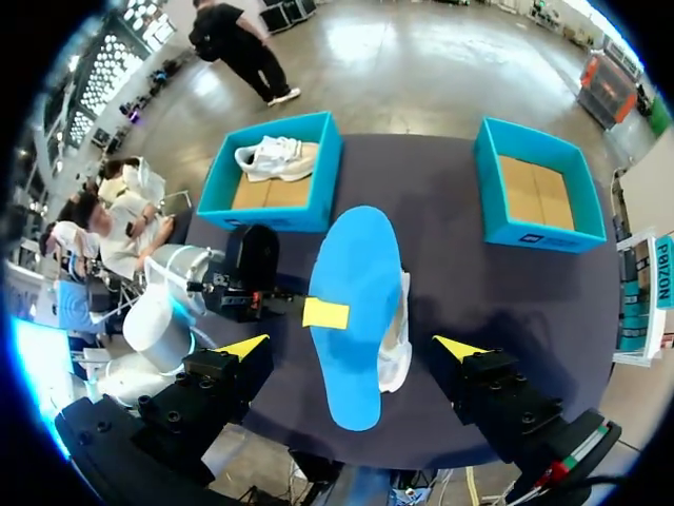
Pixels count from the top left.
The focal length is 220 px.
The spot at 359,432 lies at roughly 0.445m from the camera.
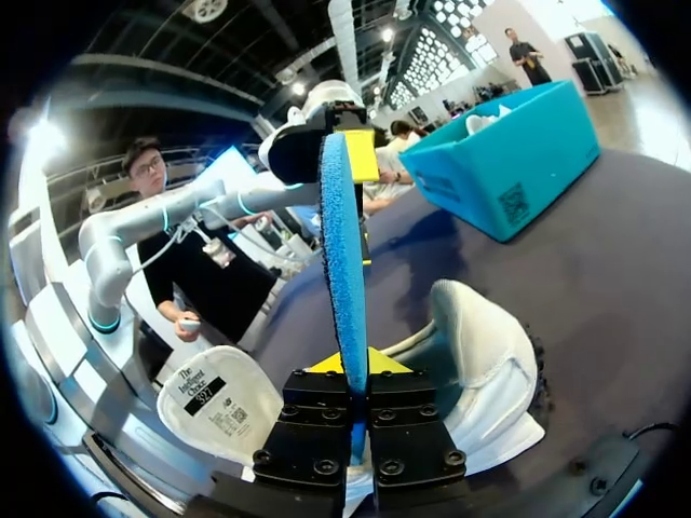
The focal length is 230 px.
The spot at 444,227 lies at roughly 0.397m from the camera.
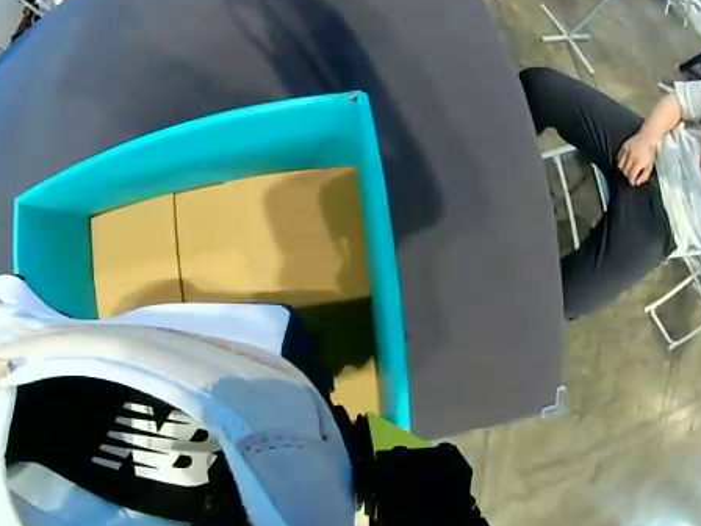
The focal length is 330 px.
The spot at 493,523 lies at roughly 1.125m from the camera.
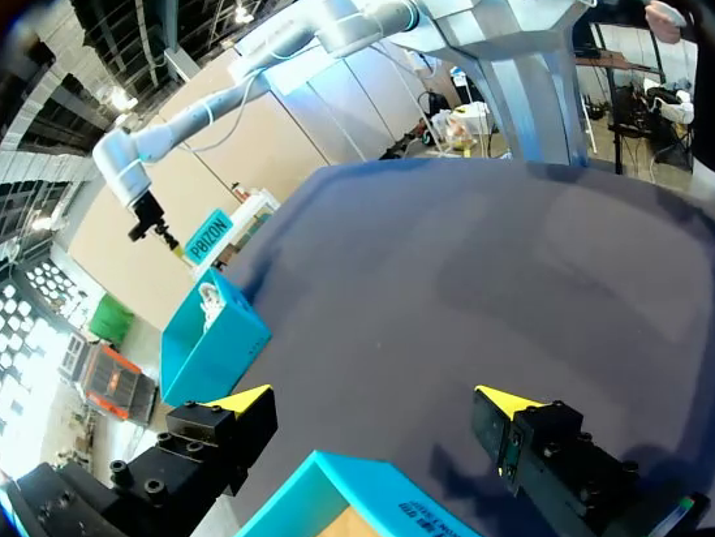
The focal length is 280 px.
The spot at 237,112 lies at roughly 1.871m from the camera.
